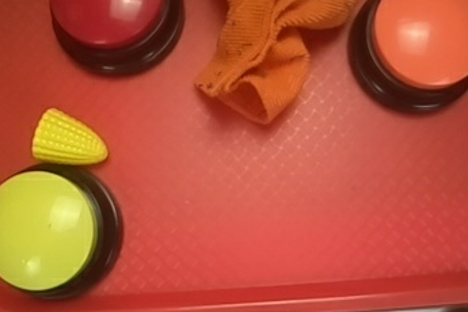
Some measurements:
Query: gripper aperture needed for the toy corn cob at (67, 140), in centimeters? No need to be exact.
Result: 3 cm.
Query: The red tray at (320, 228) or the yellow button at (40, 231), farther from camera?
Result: The red tray.
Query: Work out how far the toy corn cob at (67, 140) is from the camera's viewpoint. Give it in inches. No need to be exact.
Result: 11 in.
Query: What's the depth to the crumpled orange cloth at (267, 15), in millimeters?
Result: 234 mm.
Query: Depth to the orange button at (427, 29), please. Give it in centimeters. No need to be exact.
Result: 26 cm.
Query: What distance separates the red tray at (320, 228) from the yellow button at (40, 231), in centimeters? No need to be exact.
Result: 17 cm.
